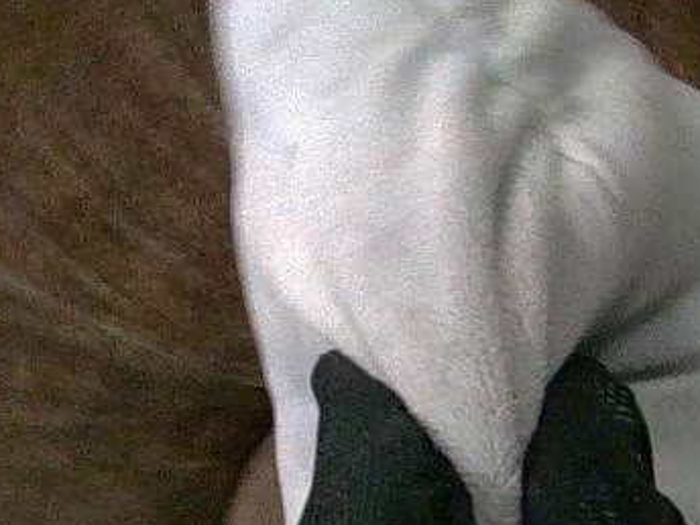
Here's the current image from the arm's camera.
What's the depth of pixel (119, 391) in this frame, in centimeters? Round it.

Looks like 57cm.

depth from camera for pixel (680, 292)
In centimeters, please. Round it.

Estimated at 11cm.

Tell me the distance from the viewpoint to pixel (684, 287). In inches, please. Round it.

Pixel (684, 287) sits about 4in away.

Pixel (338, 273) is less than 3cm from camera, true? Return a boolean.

false

